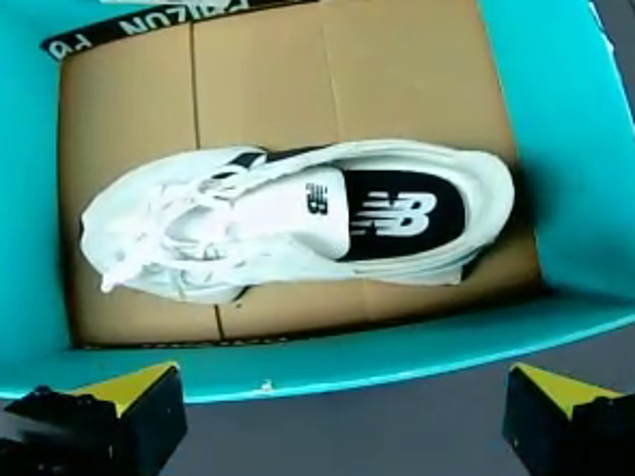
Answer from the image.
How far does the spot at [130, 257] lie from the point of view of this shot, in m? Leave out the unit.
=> 0.251
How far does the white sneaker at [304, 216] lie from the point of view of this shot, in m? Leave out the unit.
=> 0.249
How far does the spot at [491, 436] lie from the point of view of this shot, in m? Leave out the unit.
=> 0.324
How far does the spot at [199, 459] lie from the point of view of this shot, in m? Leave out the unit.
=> 0.336
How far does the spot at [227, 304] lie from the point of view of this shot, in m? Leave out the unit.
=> 0.338
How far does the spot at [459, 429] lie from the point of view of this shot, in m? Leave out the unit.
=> 0.326
